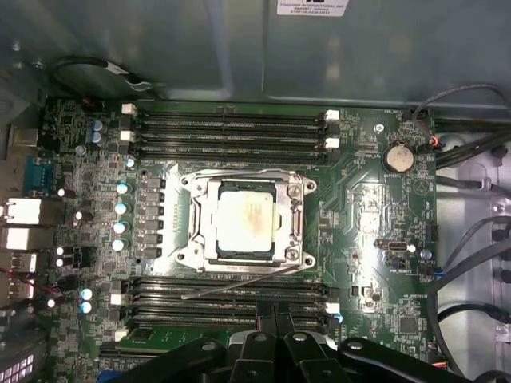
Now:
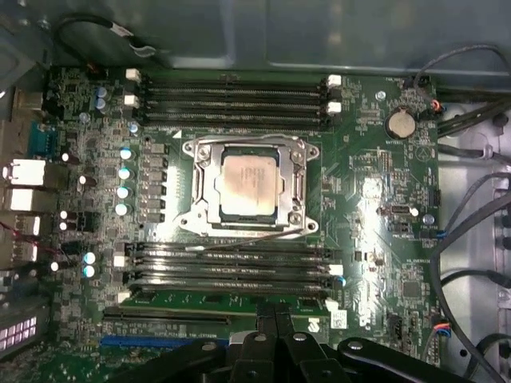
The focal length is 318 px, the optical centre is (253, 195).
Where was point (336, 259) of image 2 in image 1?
[333, 298]
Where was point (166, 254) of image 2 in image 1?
[163, 289]
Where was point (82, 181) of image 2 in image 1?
[78, 217]
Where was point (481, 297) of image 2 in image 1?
[478, 331]
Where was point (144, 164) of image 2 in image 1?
[140, 198]
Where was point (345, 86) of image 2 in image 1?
[343, 118]
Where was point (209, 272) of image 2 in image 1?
[206, 307]
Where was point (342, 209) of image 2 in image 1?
[339, 244]
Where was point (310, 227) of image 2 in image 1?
[307, 261]
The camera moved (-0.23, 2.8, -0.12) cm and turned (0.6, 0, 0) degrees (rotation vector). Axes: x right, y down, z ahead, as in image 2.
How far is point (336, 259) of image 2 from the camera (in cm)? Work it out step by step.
Match in image 1: (333, 298)
Lens distortion: small
Without the rotation = (333, 298) rotated by (-0.6, 0, 0) degrees = (333, 302)
Parallax in y = 302 − 259 = 43 px
Pixels from centre = 302 − 195 = 107 px
Depth = (focal length × move down − pixels from centre × move ahead) / parallax = (318 × 2.8 − 107 × (-0.12)) / 43 = (890.4 − (-12.84)) / 43 = 903.24 / 43 = 21.0 cm
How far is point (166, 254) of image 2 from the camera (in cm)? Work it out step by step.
Match in image 1: (163, 289)
Lens distortion: small
Without the rotation = (163, 289) rotated by (-0.6, 0, 0) degrees = (163, 293)
Parallax in y = 293 − 254 = 39 px
Pixels from centre = 293 − 195 = 98 px
Depth = (focal length × move down − pixels from centre × move ahead) / parallax = (318 × 2.8 − 98 × (-0.12)) / 39 = (890.4 − (-11.76)) / 39 = 902.16 / 39 = 23.1 cm
